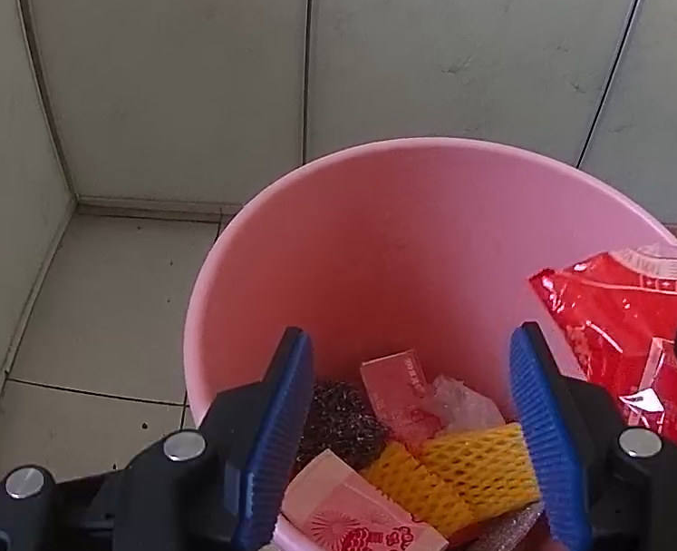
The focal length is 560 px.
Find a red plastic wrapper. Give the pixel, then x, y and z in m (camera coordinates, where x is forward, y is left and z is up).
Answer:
(638, 319), at (0.156, -0.092, -0.016)

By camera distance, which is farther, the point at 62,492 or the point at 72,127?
the point at 72,127

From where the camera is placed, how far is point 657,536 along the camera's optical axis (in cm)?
5.7

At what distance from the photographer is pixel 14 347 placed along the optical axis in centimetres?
67.9

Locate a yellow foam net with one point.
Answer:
[457,469]

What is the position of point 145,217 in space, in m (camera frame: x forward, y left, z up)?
(0.861, 0.312, 0.085)

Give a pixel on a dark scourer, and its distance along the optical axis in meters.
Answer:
(334, 424), 0.320 meters

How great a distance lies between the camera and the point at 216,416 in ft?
0.31

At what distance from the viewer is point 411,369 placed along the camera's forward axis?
36.7 centimetres

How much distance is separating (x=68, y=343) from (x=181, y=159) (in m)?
0.31

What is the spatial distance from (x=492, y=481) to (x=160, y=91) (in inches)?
23.93

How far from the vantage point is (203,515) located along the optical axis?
0.07m

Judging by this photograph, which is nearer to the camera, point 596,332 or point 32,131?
point 596,332

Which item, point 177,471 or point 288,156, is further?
point 288,156

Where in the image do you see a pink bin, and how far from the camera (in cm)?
[420,152], 27.2 cm

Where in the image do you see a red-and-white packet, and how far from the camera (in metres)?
[366,519], 0.268 metres

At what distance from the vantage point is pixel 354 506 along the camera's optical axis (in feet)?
0.89

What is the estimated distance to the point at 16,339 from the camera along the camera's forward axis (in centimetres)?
68.2

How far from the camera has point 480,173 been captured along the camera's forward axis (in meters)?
0.28

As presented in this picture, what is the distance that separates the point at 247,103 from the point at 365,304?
0.44 metres

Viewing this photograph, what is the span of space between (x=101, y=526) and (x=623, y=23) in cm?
71.3

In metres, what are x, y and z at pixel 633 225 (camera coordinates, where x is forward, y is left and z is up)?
(0.243, -0.142, 0.021)
